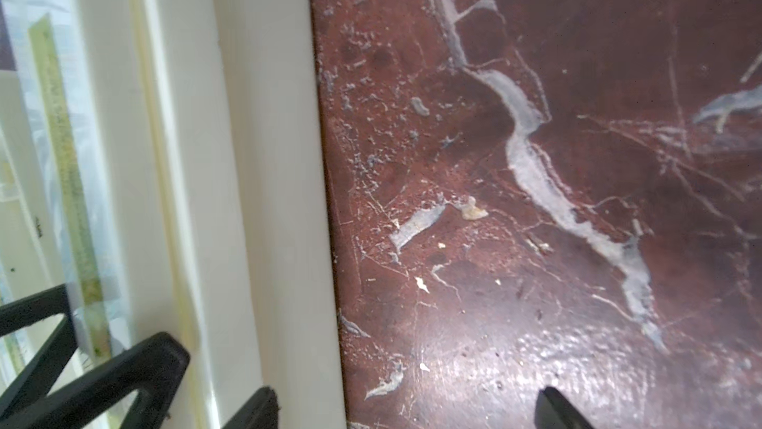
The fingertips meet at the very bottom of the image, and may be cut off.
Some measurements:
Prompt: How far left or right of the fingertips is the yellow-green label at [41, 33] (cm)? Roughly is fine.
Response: 12 centimeters left.

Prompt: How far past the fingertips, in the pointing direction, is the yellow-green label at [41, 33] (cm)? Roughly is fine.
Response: 7 centimeters.

